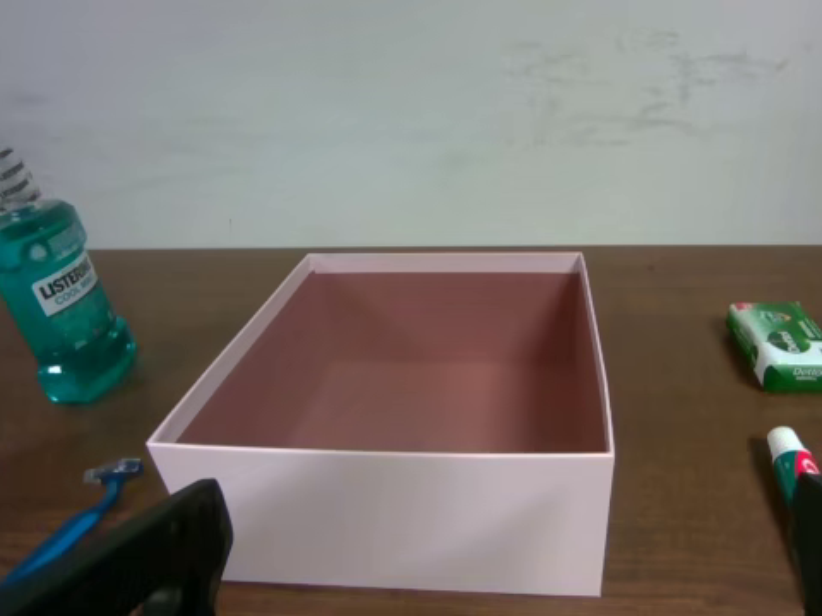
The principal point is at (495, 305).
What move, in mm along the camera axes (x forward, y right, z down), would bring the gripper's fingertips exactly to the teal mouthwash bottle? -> [260, -302, -73]
